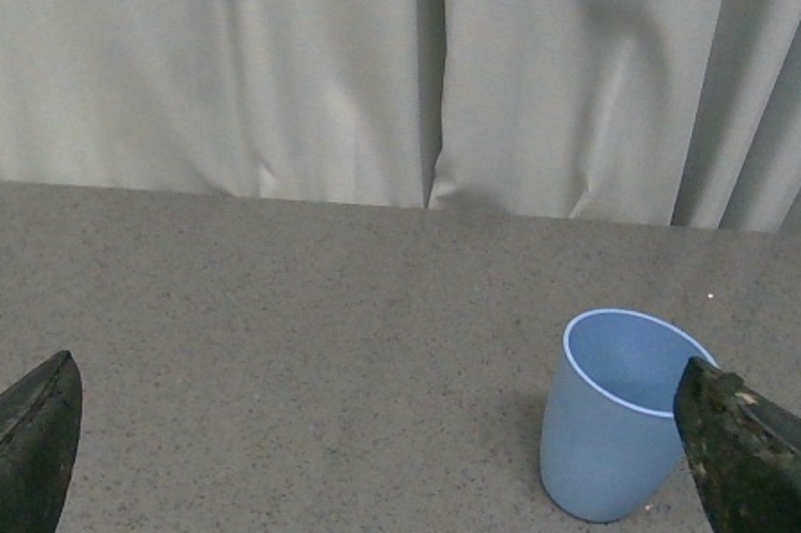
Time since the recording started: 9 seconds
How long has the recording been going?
9 seconds
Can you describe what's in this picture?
A blue cup stands on a speckled grey surface in front of a pale curtain, with dark gripper fingers showing at the left and right edges.
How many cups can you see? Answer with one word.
One
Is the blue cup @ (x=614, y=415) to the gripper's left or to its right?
Right
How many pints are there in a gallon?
8 pints
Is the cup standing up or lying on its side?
The cup is standing upright.
